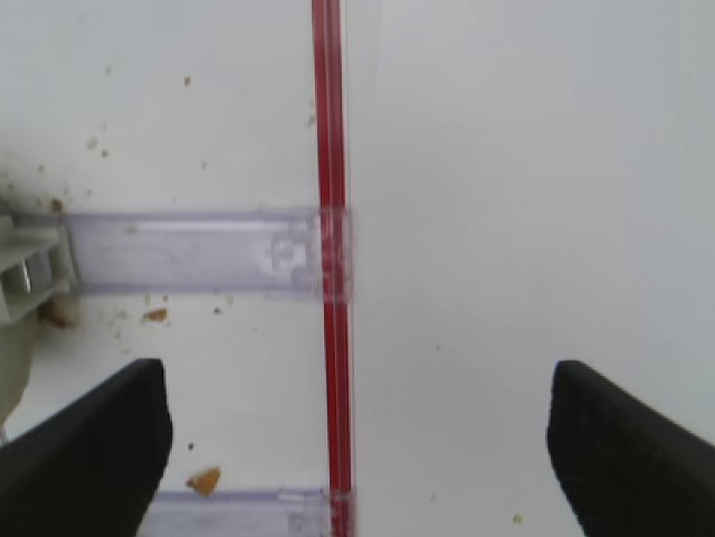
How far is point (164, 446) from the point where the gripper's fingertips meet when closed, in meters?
0.042

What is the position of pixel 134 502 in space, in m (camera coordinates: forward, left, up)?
(0.104, 0.043, -0.047)

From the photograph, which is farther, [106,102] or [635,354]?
[635,354]

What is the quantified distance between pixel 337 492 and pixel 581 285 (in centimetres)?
14.9

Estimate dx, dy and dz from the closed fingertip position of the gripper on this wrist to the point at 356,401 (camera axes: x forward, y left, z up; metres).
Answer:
(0.129, 0.001, -0.035)

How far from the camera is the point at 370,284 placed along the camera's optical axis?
0.230m

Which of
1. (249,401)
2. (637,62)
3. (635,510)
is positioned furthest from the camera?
(249,401)

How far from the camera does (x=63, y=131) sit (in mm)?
214

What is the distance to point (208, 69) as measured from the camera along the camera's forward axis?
206 mm

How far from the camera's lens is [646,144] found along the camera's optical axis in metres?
0.209

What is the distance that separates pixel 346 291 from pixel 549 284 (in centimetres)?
8.5

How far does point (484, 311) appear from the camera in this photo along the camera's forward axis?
23.3 centimetres

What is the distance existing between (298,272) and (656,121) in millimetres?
150

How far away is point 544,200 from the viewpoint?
217 millimetres

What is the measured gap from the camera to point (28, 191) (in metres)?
0.222

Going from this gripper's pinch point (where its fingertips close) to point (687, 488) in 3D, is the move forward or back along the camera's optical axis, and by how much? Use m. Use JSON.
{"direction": "back", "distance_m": 0.046}

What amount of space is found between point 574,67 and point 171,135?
15.4 cm

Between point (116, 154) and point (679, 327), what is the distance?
242 mm

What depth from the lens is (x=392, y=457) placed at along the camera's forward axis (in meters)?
0.257

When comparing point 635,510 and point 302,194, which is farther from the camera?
point 302,194

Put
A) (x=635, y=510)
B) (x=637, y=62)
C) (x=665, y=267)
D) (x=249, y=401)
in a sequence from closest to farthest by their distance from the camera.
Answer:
(x=635, y=510) < (x=637, y=62) < (x=665, y=267) < (x=249, y=401)

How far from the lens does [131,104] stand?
210 mm

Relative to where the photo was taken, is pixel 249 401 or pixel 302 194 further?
pixel 249 401

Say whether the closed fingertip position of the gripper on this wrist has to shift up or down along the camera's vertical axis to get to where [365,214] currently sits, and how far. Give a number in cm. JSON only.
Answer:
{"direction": "up", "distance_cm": 4.8}

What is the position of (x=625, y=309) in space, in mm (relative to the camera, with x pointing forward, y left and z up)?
(230, -111, -24)

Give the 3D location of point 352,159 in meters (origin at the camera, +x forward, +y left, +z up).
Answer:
(0.214, 0.003, 0.036)

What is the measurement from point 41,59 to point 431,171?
0.503 ft
